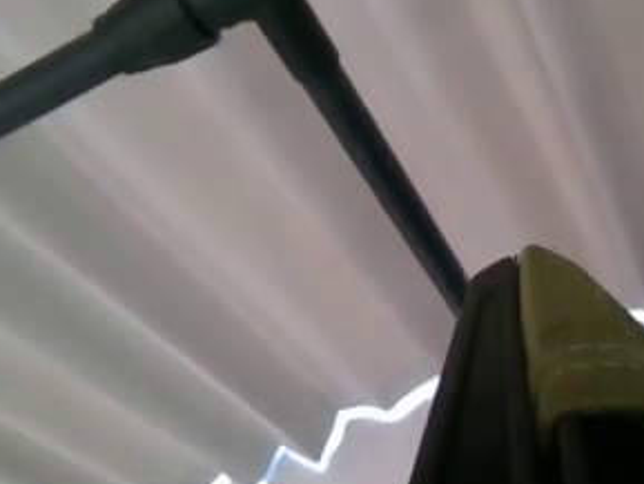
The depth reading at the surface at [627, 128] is 42.6 in.
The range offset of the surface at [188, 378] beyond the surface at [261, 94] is 14.2 in.
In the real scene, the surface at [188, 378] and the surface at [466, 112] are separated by 29.1 in, point to point.
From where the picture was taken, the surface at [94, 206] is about 46.5 in away.
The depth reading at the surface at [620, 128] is 42.5 in.
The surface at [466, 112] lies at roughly 42.6 in from the camera.
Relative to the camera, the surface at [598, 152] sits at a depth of 43.3 in.
